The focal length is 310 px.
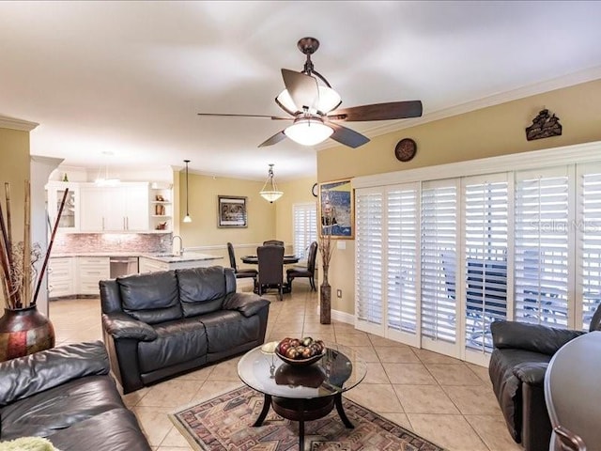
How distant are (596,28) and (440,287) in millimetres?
2454

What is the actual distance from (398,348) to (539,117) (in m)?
2.76

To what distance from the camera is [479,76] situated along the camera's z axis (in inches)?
104

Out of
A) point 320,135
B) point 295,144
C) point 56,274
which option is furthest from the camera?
point 56,274

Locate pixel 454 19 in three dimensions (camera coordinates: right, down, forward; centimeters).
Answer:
(94, -126, 189)

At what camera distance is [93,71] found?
98.3 inches

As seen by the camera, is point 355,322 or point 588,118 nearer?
point 588,118

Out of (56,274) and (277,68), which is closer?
(277,68)

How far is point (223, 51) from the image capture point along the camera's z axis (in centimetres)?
221

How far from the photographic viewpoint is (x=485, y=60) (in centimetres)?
238

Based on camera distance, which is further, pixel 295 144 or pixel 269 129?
pixel 295 144

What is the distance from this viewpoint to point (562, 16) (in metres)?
1.87

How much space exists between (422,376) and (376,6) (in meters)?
3.05

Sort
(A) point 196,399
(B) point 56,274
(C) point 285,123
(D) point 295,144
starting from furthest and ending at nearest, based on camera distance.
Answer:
(B) point 56,274, (D) point 295,144, (C) point 285,123, (A) point 196,399

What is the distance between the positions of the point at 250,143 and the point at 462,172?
115 inches

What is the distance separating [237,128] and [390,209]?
2184mm

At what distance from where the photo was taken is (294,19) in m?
1.86

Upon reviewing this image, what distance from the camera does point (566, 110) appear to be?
2672 mm

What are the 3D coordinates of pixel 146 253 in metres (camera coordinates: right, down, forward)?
(-3.37, 0.60, 6.75)

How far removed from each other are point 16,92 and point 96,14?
1794mm

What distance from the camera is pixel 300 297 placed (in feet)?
20.6

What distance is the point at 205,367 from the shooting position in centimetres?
320

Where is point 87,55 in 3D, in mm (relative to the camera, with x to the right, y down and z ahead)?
(-1554, -1238, 2264)
